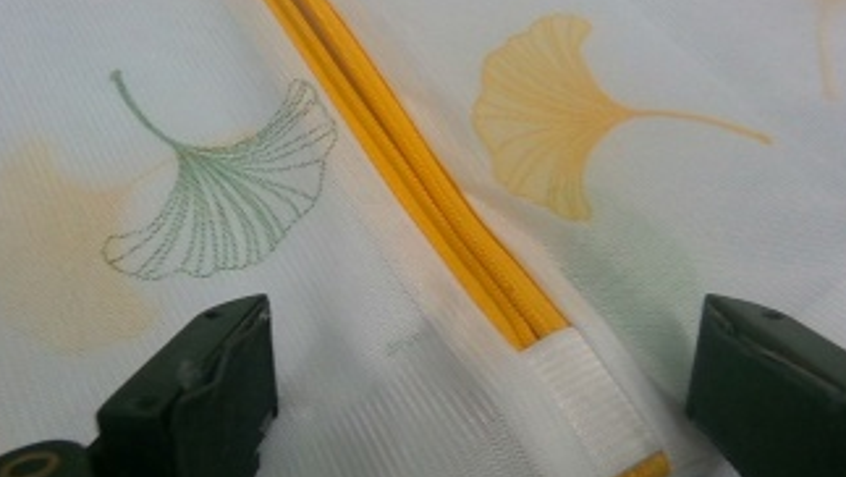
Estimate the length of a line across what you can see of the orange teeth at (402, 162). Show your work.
True size ~ 1.2 cm
Endpoints: (383, 177), (427, 144)
Apparent size = sqrt((427 - 383)**2 + (177 - 144)**2) = 55 px
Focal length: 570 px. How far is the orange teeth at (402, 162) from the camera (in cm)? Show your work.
Distance = focal length * true size / apparent size = 570 * 1.2 / 55 = 12.4 cm
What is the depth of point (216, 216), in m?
0.119
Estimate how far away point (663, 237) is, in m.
0.114
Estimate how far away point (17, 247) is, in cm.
11.8
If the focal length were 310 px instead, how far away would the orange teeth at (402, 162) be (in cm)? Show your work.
Distance = focal length * true size / apparent size = 310 * 1.2 / 55 = 6.8 cm
